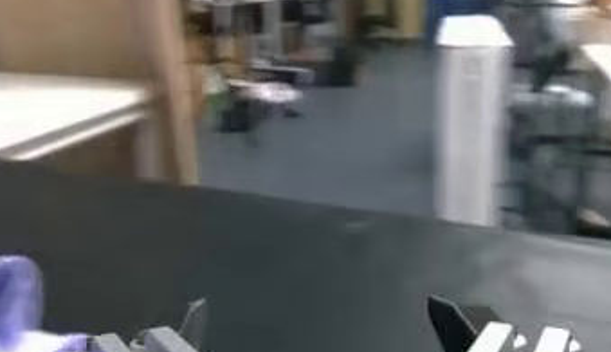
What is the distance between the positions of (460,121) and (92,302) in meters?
0.879

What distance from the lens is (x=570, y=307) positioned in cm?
44.9

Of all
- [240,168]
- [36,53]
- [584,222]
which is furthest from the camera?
[240,168]

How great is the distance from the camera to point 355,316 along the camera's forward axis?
1.458 feet

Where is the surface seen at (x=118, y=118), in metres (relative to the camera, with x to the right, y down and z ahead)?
(-0.393, -0.121, 1.232)

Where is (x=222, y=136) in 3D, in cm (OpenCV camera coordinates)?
(-54.8, -26.1, 390.2)

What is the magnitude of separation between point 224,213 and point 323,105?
411.2 cm

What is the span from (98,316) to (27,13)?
1.514 metres

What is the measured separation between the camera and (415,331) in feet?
1.396

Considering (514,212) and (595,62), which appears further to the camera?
(514,212)

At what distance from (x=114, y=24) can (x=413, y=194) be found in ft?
5.506

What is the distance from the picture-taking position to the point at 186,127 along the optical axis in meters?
1.290

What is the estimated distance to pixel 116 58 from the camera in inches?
66.83

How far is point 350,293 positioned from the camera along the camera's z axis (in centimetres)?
47.5

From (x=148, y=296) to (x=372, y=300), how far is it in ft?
0.584

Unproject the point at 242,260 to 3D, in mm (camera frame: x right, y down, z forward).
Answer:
(-57, 76, 530)

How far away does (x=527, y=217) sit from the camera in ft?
7.867

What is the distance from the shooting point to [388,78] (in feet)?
18.534

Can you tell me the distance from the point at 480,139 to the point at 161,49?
2.359 feet

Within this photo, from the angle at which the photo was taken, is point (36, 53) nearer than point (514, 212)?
Yes

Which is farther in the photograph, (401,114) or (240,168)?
(401,114)

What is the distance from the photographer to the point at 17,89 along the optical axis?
138.0 cm

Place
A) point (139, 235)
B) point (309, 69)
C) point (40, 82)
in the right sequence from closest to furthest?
point (139, 235) < point (40, 82) < point (309, 69)
